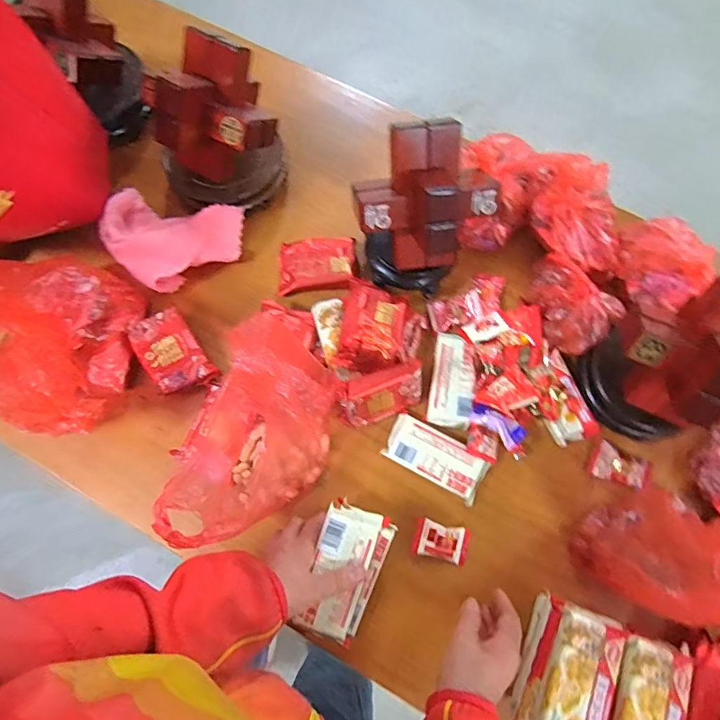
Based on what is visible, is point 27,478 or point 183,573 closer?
point 183,573

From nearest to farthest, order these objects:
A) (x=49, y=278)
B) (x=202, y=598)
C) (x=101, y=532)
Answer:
(x=202, y=598) → (x=49, y=278) → (x=101, y=532)

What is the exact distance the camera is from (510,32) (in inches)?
81.88

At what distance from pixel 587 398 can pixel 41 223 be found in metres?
0.793

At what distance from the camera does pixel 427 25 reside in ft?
6.685

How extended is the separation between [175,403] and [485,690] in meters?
0.510

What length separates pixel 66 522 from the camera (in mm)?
1321

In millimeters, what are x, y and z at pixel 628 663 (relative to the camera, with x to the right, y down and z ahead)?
(279, 316, 489)

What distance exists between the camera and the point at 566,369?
67.4 centimetres

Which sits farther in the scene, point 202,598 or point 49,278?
point 49,278

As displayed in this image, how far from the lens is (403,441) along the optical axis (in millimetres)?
643

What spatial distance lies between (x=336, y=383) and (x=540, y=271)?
14.28 inches

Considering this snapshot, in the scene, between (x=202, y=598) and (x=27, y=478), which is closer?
(x=202, y=598)

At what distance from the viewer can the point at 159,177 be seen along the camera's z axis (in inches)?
32.20

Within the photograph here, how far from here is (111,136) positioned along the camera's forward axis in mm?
785

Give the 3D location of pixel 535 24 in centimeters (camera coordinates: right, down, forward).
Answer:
(77.0, -147.3, 208.8)

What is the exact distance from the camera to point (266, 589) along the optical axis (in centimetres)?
45.4

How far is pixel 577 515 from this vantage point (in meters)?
0.628

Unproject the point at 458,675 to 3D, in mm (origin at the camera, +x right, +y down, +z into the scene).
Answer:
(96, 308, 457)

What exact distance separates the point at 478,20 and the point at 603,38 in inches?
21.49

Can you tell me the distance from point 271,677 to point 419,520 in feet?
0.846

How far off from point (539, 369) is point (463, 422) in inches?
5.42

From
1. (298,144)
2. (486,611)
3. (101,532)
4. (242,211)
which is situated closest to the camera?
(486,611)
